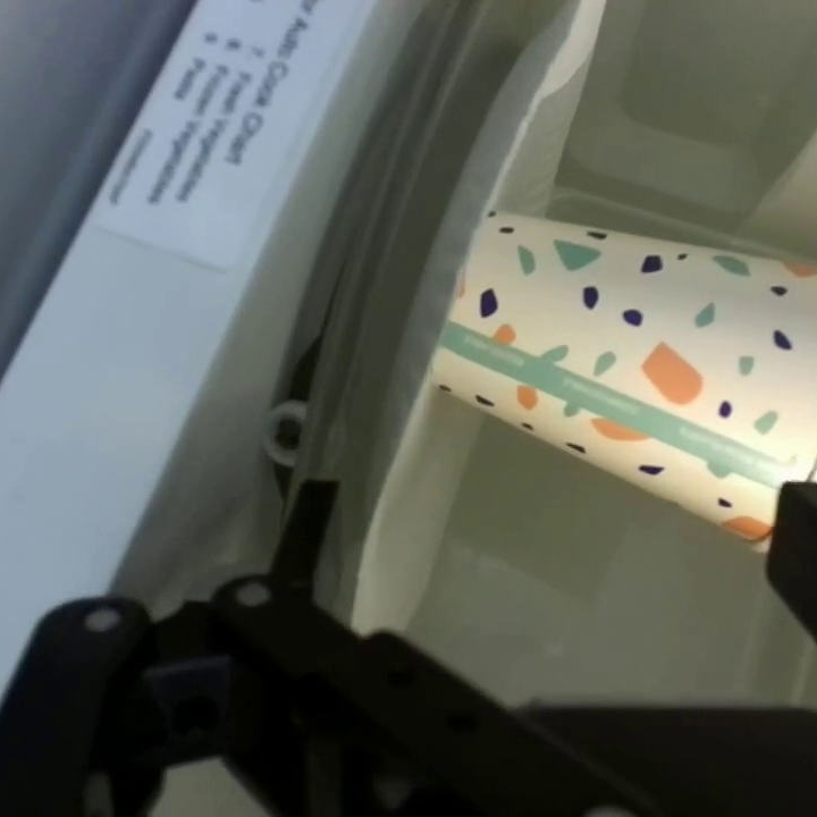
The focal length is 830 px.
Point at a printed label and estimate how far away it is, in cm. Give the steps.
Pixel: (245, 72)
Endpoints: (159, 76), (294, 143)
Span in the image = sqrt((294 - 159)^2 + (143 - 76)^2) = 151 px
Physical span: about 2.6 cm
Distance from the camera = focal length * physical span / span in the image = 830 * 2.6 / 151 = 14.3 cm
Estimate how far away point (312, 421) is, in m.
0.17
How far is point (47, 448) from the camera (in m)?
0.12
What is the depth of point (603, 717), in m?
0.09
